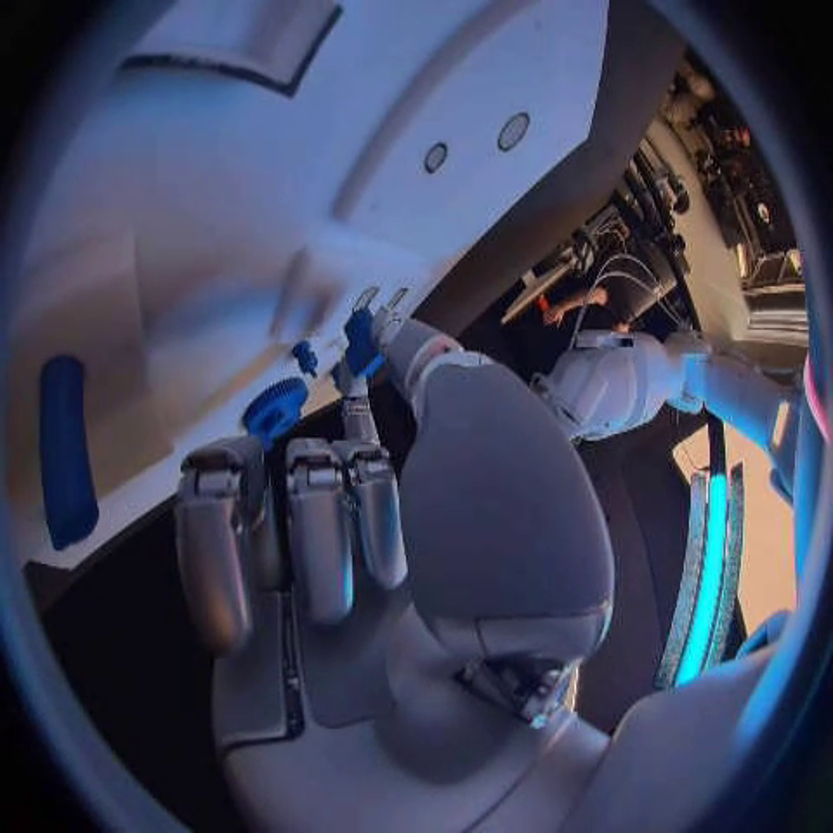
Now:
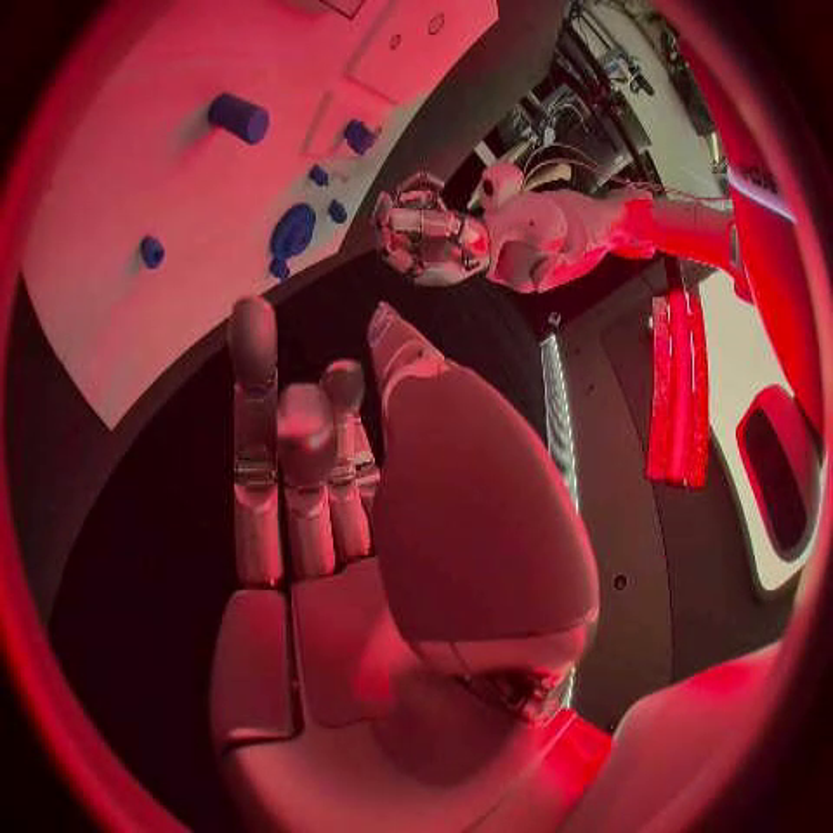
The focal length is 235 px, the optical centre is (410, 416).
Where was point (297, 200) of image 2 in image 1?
[271, 384]
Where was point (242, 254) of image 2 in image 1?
[200, 445]
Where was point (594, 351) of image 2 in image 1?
[613, 479]
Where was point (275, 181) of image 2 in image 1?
[228, 380]
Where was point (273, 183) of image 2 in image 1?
[225, 383]
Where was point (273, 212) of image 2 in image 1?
[237, 403]
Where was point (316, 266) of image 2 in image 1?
[318, 411]
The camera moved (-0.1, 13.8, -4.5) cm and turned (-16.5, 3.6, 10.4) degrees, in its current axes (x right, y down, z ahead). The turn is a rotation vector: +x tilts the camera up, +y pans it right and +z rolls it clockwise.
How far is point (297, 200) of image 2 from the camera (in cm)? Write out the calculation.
In image 1: (271, 384)
Lens distortion: too large to triangulate
Depth by eye ~ 19.2 cm
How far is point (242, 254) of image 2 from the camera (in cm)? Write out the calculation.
In image 1: (200, 445)
Lens distortion: too large to triangulate
Depth by eye ~ 17.6 cm
